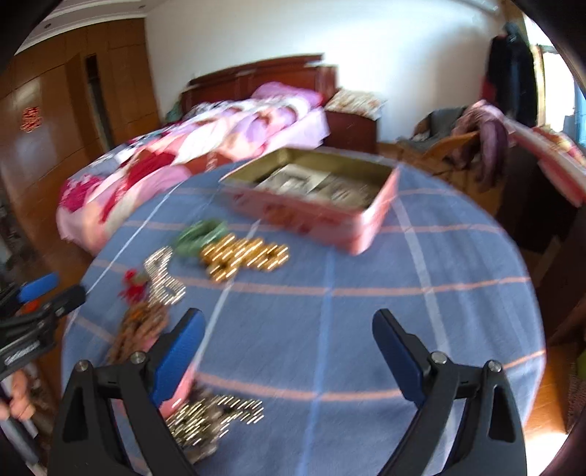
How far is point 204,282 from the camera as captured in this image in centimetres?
20.8

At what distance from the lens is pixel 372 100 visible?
64.59 inches

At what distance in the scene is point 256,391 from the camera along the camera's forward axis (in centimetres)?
12.7

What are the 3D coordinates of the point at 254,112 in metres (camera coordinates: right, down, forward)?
(-0.163, -0.719, 1.009)

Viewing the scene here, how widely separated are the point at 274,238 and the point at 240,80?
103.29 inches

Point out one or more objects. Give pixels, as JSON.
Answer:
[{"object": "tin", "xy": [315, 198]}]

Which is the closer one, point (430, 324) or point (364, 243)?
point (430, 324)

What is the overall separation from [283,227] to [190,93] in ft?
10.177

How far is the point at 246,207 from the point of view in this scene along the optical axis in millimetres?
273

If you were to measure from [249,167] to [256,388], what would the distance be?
284 millimetres

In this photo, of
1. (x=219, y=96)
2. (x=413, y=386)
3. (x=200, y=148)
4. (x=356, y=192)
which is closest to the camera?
(x=413, y=386)

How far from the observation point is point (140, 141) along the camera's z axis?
3.719 ft

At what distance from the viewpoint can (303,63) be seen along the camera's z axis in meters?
1.700

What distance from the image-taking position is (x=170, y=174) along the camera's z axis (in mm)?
589

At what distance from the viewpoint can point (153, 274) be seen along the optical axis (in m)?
0.212

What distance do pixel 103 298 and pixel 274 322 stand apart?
7.86 inches

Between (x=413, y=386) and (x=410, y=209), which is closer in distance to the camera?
(x=413, y=386)

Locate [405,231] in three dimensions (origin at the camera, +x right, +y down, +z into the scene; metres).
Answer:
(0.137, -0.022, 0.232)
